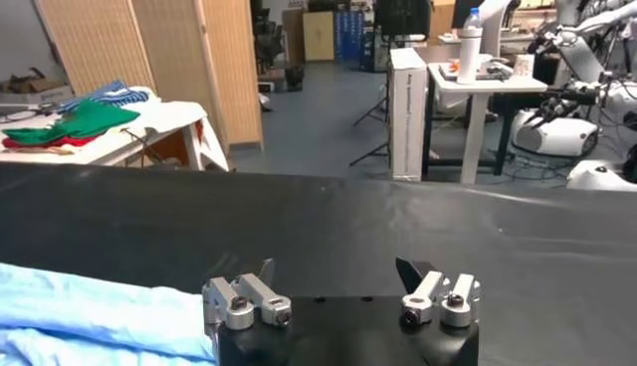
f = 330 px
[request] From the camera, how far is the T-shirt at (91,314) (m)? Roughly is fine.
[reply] about 0.3 metres
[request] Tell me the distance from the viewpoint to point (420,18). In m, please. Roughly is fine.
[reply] about 1.8 metres
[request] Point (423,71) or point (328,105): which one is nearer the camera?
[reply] point (423,71)
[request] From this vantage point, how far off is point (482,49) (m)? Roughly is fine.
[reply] about 2.1 metres
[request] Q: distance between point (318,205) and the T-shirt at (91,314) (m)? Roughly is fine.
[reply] about 0.3 metres
